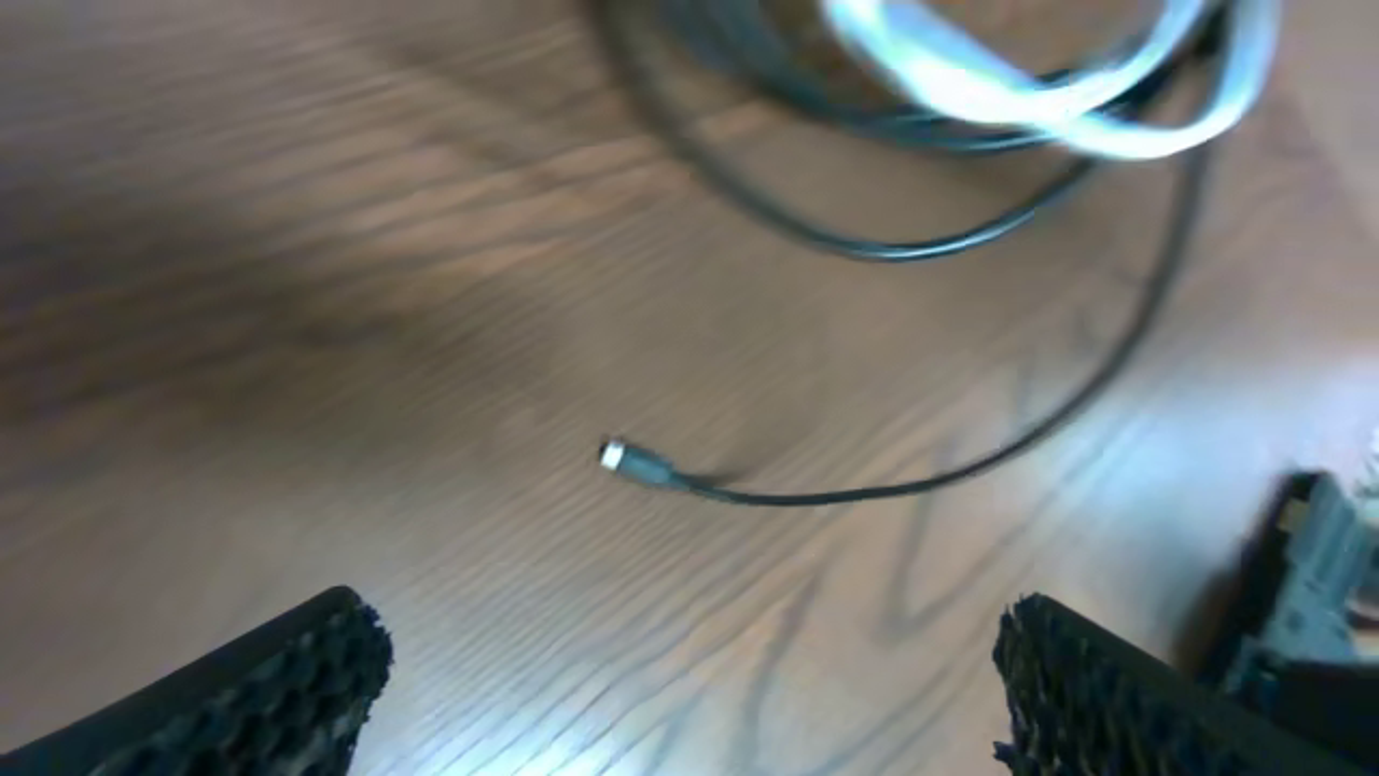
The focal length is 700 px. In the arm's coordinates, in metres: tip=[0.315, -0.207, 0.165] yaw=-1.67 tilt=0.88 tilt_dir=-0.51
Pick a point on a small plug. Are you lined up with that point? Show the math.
Small plug: pixel (625, 460)
Spot straight below the gripper: (474, 627)
Gap right in the image: about 0.052 m
Gap up in the image: about 0.064 m
Image right, in the arm's axes = (cos(yaw), sin(yaw)) = (cos(-1.67), sin(-1.67)) = (-0.099, -0.995)
Image up, in the arm's axes = (-sin(yaw), cos(yaw)) = (0.995, -0.099)
Move = gap right * image right + gap up * image up = 0.052 * (-0.099, -0.995) + 0.064 * (0.995, -0.099) = (0.059, -0.058) m
New position = tip + move = (0.315, -0.207) + (0.059, -0.058) = (0.374, -0.265) m
Length of the move = sqrt(0.059^2 + (-0.058)^2) = 0.083 m
Lined up (within 0.02 m)? 0.083 >= 0.02, so no
